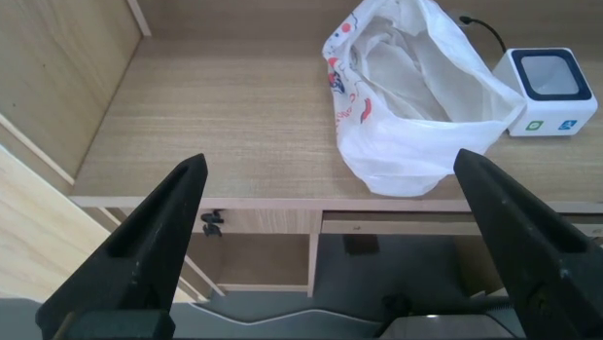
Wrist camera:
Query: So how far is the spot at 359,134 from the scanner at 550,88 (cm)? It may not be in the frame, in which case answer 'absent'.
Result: 27.6 cm
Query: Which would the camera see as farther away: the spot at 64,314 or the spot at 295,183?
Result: the spot at 295,183
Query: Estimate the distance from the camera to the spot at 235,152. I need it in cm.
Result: 41.6 cm
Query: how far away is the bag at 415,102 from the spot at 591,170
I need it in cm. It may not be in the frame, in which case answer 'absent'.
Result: 23.6 cm
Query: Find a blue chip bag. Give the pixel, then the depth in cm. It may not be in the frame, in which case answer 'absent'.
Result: absent
